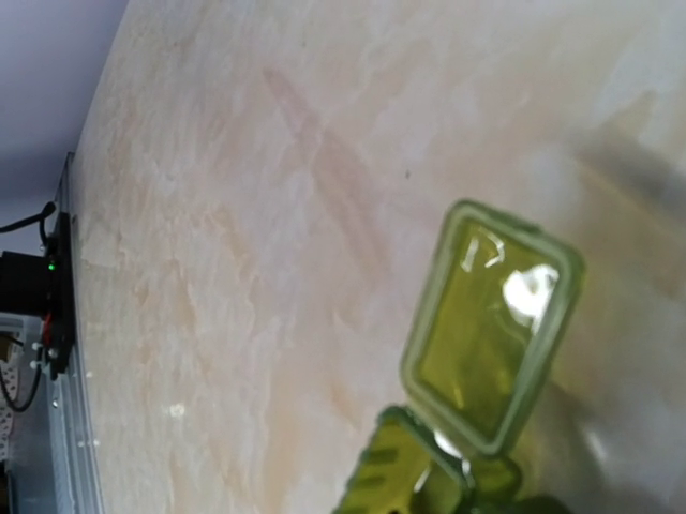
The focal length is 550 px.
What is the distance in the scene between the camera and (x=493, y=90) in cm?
12.7

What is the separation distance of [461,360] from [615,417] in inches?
1.24

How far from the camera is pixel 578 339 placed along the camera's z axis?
0.330 ft

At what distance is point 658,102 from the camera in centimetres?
9.3

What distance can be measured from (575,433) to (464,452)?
0.024m

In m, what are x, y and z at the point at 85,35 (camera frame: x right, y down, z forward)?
(-0.287, -0.252, 0.563)

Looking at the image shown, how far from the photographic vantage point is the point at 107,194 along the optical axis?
432 millimetres

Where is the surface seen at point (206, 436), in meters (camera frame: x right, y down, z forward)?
(-0.055, 0.076, 0.221)

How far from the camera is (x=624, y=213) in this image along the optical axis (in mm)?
96

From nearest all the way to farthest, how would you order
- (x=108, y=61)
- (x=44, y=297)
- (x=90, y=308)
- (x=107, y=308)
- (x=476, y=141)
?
(x=476, y=141) < (x=107, y=308) < (x=90, y=308) < (x=44, y=297) < (x=108, y=61)

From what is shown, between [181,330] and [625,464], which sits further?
[181,330]

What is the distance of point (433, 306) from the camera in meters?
0.099

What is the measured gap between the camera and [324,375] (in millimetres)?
163

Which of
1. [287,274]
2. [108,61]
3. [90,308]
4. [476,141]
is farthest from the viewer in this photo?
[108,61]

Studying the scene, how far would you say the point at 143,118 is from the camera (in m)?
0.378

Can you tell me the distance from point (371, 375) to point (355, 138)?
0.073 metres

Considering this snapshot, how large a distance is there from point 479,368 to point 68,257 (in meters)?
0.528

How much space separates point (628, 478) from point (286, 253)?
0.131 metres

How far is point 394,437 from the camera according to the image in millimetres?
105

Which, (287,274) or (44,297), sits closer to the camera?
(287,274)

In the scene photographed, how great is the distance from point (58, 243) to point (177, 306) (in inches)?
14.10

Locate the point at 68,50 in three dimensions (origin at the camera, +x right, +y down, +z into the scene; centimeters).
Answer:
(-31.0, -23.7, 56.7)

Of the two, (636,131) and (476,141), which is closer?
(636,131)
